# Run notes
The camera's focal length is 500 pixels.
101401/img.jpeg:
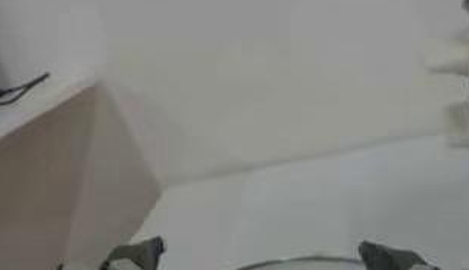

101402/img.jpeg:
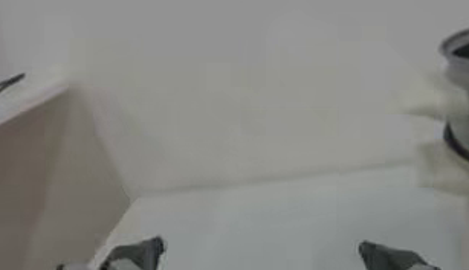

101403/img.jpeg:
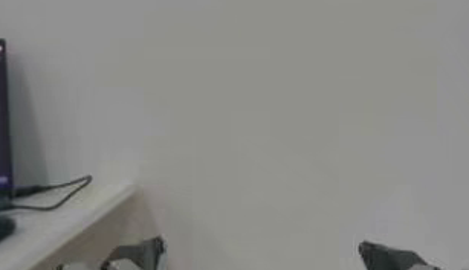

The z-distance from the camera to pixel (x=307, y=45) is 70.8 centimetres.
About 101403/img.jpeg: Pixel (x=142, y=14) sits 75.9 centimetres from the camera.
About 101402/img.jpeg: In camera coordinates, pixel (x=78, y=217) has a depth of 86.2 centimetres.
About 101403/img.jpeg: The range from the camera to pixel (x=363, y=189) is 72.0 centimetres.
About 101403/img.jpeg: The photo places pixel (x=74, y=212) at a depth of 66.3 centimetres.
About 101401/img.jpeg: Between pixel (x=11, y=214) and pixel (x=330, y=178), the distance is 59.6 centimetres.
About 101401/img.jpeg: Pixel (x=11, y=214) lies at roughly 92.0 centimetres from the camera.
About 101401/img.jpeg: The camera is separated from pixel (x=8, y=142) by 87.0 centimetres.
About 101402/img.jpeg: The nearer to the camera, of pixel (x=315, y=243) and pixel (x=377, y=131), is pixel (x=315, y=243).
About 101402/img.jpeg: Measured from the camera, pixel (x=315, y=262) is 53.9 centimetres away.
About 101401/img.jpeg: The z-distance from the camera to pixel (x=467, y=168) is 58.4 centimetres.
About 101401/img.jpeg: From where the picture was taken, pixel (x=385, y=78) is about 71.5 centimetres away.
